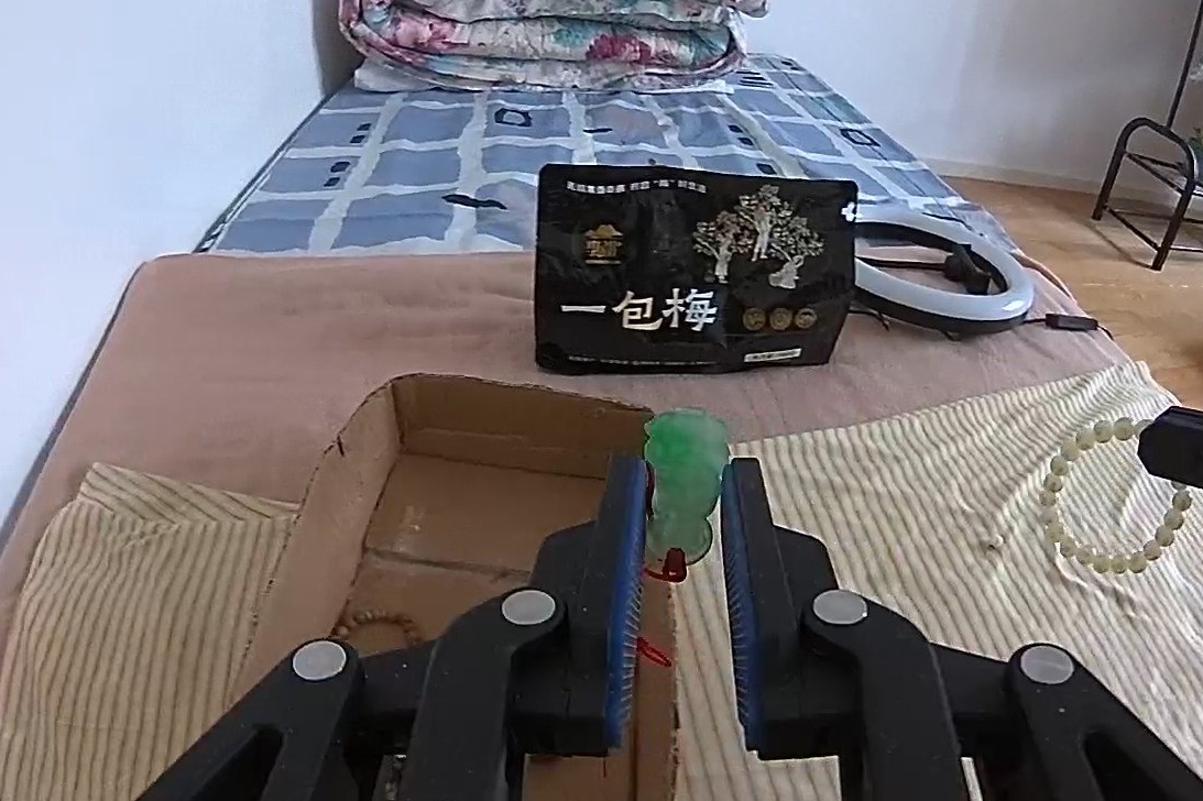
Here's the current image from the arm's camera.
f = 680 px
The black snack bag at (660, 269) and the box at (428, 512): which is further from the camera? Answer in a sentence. The black snack bag sits farther back.
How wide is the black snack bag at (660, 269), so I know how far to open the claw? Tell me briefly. Just about 14.6cm.
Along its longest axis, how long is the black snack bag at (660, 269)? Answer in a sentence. It comes to about 23.2cm.
